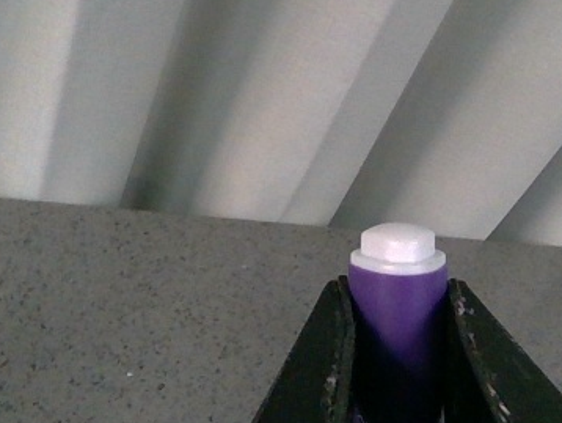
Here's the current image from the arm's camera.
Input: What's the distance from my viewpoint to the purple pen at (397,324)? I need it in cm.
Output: 8.6 centimeters.
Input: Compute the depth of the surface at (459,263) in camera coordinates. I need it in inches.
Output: Estimated at 19.5 inches.
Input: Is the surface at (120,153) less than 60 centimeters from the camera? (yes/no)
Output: Yes
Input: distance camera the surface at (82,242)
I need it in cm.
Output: Looks like 36.8 centimeters.
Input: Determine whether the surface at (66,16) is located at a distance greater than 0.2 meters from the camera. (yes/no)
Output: Yes
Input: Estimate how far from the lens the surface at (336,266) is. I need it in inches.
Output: The depth is 17.3 inches.
